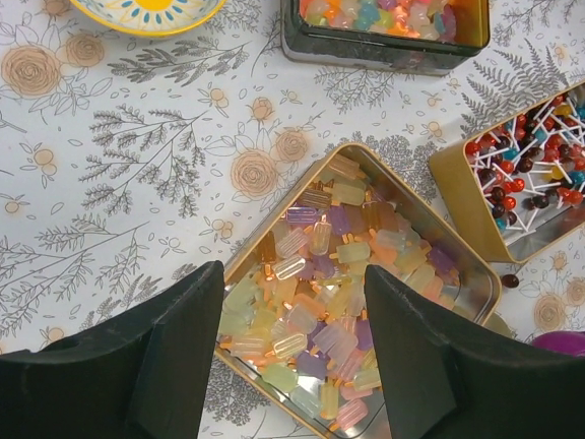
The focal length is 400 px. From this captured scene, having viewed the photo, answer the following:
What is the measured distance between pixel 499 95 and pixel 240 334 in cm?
34.1

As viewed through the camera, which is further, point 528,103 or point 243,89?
point 528,103

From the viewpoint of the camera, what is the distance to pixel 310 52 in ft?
1.091

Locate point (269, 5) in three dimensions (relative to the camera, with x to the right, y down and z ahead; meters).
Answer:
(-0.020, -0.186, 0.346)

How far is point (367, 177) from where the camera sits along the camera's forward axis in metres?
0.336

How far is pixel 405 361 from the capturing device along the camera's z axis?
94mm

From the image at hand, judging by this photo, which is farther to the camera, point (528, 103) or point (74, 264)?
point (528, 103)

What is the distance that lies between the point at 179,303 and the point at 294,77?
0.287 m

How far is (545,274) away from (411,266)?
16.2 cm

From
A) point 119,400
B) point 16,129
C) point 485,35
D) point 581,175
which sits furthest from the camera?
point 581,175

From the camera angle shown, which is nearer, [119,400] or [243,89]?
[119,400]

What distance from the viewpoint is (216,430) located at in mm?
311

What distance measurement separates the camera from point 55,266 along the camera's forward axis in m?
0.292

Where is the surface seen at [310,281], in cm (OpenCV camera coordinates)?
(1.5, 5.1, 32.3)

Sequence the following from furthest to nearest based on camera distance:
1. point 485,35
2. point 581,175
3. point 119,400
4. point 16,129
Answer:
1. point 581,175
2. point 485,35
3. point 16,129
4. point 119,400

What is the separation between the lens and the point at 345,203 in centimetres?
33.4

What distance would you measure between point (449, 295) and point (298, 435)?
18.1 cm

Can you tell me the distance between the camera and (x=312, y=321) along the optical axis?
32.0 centimetres

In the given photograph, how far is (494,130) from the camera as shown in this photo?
1.231ft

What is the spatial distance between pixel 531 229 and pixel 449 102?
0.150 m

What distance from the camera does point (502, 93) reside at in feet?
1.310

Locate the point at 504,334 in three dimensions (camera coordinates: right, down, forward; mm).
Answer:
(198, 108, 366)

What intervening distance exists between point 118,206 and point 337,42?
21.4 centimetres
